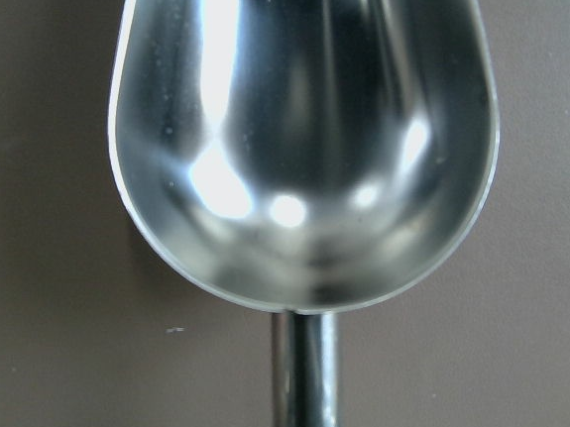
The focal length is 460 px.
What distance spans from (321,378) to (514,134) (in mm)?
106

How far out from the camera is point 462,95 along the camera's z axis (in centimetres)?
11.9

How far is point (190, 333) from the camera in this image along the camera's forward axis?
16.1 centimetres

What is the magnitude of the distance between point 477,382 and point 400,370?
2.9 centimetres

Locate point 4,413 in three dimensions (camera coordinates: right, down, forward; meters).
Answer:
(-0.100, 0.072, 0.162)

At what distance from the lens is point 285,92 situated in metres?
0.119

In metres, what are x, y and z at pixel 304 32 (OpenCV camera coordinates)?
(0.005, -0.048, 0.121)

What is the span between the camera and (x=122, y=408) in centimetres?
16.4

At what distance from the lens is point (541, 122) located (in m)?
0.159

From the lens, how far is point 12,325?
0.158m

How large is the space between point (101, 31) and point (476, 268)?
15.1cm

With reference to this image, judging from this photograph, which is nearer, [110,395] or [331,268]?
[331,268]

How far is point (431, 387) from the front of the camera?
16.8 centimetres

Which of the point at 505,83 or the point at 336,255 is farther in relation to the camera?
the point at 505,83

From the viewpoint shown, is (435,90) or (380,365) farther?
(380,365)

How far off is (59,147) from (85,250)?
3.6cm

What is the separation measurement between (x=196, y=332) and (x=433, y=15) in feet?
0.407

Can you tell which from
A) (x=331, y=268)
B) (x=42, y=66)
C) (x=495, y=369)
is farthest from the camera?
(x=495, y=369)

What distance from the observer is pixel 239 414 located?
0.166 metres

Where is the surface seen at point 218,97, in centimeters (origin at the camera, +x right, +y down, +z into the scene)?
(-1.7, -2.9, 11.4)

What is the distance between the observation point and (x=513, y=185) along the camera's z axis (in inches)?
6.34

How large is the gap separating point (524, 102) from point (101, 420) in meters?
0.186

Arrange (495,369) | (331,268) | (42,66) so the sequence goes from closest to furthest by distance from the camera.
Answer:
1. (331,268)
2. (42,66)
3. (495,369)
